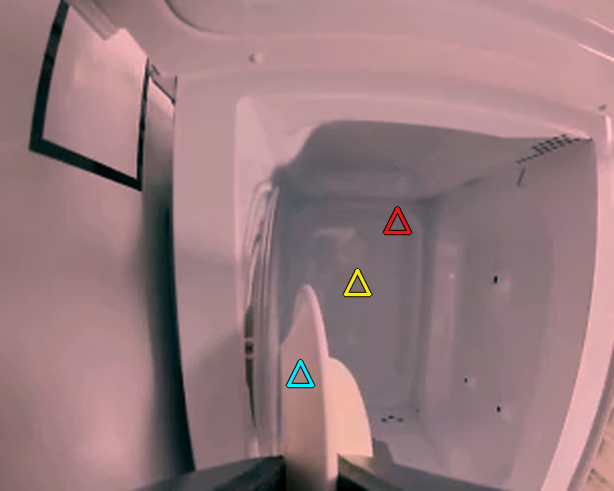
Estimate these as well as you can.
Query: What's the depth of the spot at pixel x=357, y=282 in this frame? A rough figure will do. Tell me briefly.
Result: The depth of the spot at pixel x=357, y=282 is 15in.
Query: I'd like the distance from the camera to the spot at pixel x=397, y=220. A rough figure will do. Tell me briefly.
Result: The depth of the spot at pixel x=397, y=220 is 15in.
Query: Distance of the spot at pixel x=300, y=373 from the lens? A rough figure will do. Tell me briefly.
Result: The z-distance from the camera to the spot at pixel x=300, y=373 is 4in.
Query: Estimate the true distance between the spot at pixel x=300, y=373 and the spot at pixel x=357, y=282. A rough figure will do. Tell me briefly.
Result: As the crow flies, the spot at pixel x=300, y=373 to the spot at pixel x=357, y=282 is 12in.
